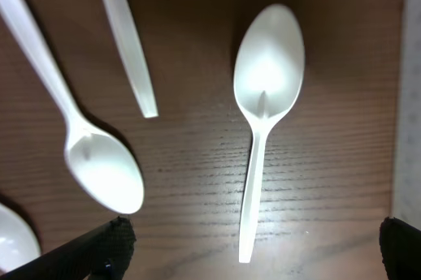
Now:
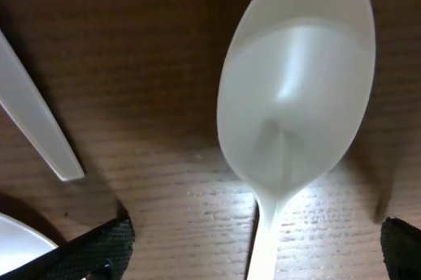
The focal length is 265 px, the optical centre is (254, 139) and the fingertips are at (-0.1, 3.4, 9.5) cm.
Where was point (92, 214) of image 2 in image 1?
[156, 141]
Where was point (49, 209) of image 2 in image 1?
[134, 138]
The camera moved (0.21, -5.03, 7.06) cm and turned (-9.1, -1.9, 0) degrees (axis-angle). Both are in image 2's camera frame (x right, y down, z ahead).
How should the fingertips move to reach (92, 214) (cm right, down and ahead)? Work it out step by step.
Match in image 1: (156, 141)
Lens distortion: small
With the camera's turn undone = (156, 141) rotated by (9.1, 1.9, 0) degrees = (165, 99)
Shift in y = 99 - 214 = -115 px
Pixels from centre = 99 - 139 = -40 px
Depth = (focal length * move down - pixels from centre * move ahead) / shift = (265 * (-5.03) - (-40) * 7.06) / (-115) = (-1332.95 - (-282.4)) / (-115) = -1050.55 / (-115) = 9.1 cm
Right of the camera = (x - centre x) * depth / focal length = (92 - 254) * 9.1 / 265 = -5.6 cm
Down from the camera = (y - centre y) * depth / focal length = (214 - 139) * 9.1 / 265 = 2.6 cm
Offset = (right, down, depth) - fingertips = (-5.6, 2.6, 9.1) - (-0.1, 3.4, 9.5) = (-5.5, -0.8, -0.4) cm
Would closing now pinch that exact spot? no
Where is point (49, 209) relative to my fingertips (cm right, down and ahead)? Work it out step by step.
Match in image 1: (134, 138)
Lens distortion: small
With the camera's turn undone = (134, 138) rotated by (9.1, 1.9, 0) degrees = (143, 96)
Shift in y = 96 - 209 = -113 px
Pixels from centre = 96 - 139 = -43 px
Depth = (focal length * move down - pixels from centre * move ahead) / shift = (265 * (-5.03) - (-43) * 7.06) / (-113) = (-1332.95 - (-303.58)) / (-113) = -1029.37 / (-113) = 9.1 cm
Right of the camera = (x - centre x) * depth / focal length = (49 - 254) * 9.1 / 265 = -7.0 cm
Down from the camera = (y - centre y) * depth / focal length = (209 - 139) * 9.1 / 265 = 2.4 cm
Offset = (right, down, depth) - fingertips = (-7.0, 2.4, 9.1) - (-0.1, 3.4, 9.5) = (-6.9, -1.0, -0.4) cm
Would closing now pinch that exact spot? no
